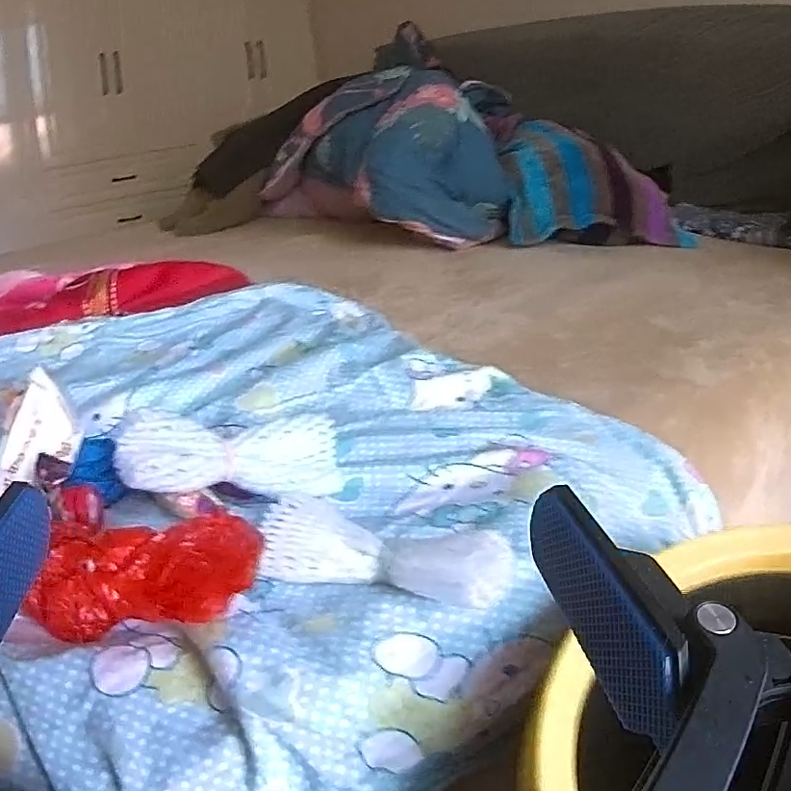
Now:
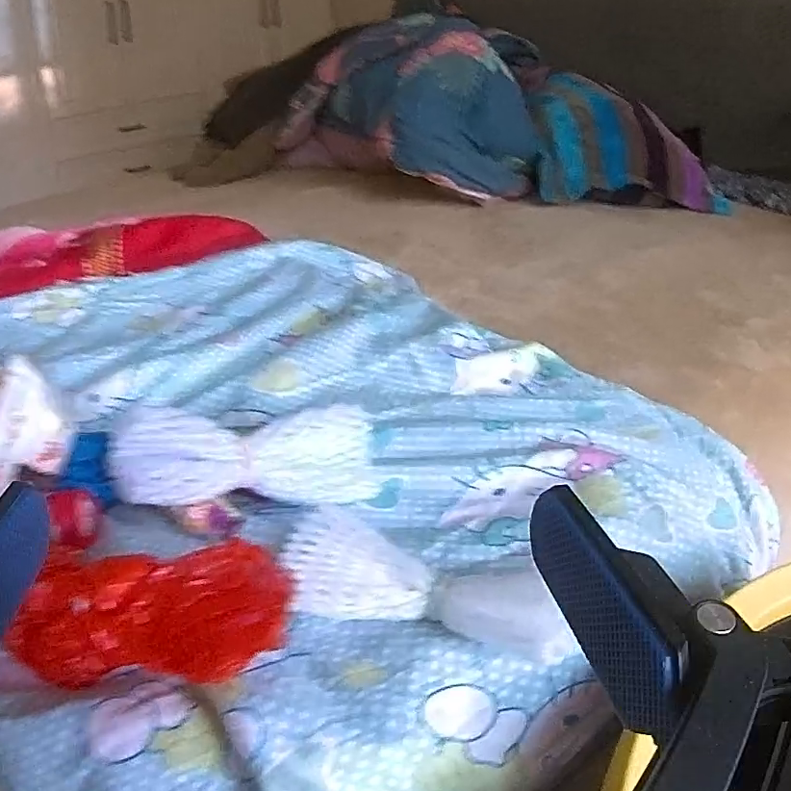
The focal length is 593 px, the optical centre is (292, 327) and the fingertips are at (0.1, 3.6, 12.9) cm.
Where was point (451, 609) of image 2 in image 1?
[399, 570]
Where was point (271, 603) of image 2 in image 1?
[248, 558]
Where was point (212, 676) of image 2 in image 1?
[198, 617]
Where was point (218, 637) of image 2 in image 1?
[204, 585]
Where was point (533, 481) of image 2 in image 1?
[478, 477]
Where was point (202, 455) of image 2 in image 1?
[192, 451]
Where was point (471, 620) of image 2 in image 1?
[415, 578]
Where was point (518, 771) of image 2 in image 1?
[461, 710]
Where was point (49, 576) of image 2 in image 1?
[62, 544]
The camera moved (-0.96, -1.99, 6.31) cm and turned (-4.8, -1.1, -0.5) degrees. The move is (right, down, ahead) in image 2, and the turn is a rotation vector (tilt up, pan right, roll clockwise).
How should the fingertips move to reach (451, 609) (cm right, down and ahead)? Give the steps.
Same point in image 1: (399, 570)
Lens distortion: too large to triangulate
Depth: about 22.5 cm
Right of the camera: about 6.8 cm
Down from the camera: about 12.0 cm
From the fingertips = (right, down, depth) - fingertips = (6.8, 12.0, 22.5) - (0.1, 3.6, 12.9) = (6.7, 8.4, 9.6) cm
Between the fingers? no
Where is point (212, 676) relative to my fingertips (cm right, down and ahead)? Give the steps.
Same point in image 1: (198, 617)
Lens distortion: too large to triangulate
Depth: about 19.1 cm
Right of the camera: about -3.0 cm
Down from the camera: about 13.0 cm
From the fingertips = (right, down, depth) - fingertips = (-3.0, 13.0, 19.1) - (0.1, 3.6, 12.9) = (-3.1, 9.4, 6.2) cm
Between the fingers? no
